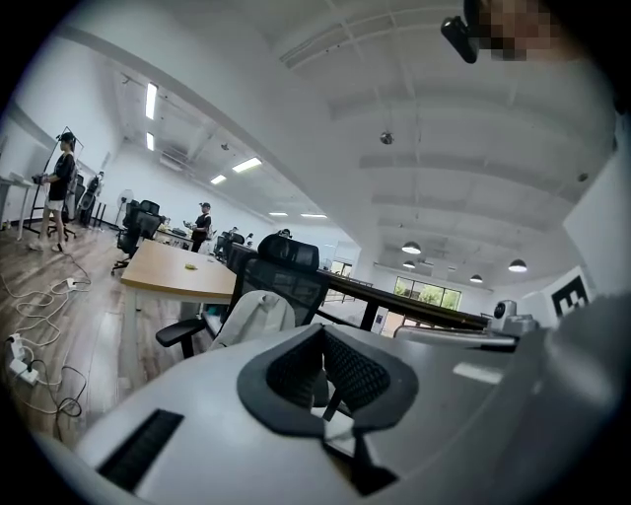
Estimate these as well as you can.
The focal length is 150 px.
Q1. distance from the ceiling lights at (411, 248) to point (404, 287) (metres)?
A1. 2.76 m

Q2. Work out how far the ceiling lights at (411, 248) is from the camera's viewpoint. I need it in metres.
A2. 3.39 m

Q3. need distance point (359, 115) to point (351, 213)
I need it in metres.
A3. 2.14 m

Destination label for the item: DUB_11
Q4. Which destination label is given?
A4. DUB_11

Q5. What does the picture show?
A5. It shows a wide-angle view of a bright indoor workspace with desks, black office chairs and people standing in the background, seen past grey equipment in the foreground.

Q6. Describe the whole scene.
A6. A fisheye view shows a bright, white-walled office or workshop with a wood-look floor, desks and black mesh chairs. A few people in dark tops and caps stand in the background, and white cables and power strips lie on the floor at the left. A grey device with a black-rimmed opening fills the foreground.

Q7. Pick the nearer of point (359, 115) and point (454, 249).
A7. point (359, 115)

